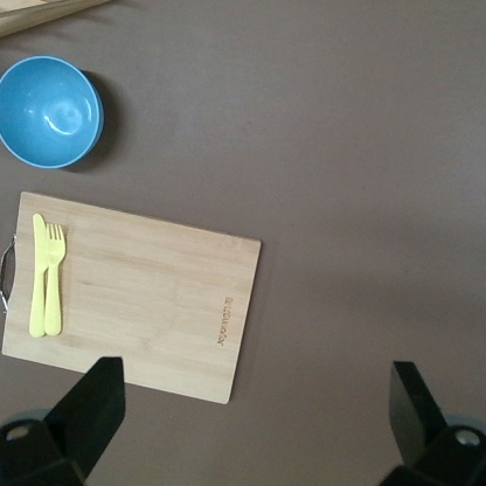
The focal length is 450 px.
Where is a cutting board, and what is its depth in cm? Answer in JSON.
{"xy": [157, 291], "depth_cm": 61.6}
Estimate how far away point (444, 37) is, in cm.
57.7
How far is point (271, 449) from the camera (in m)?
0.656
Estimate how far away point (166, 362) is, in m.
0.631
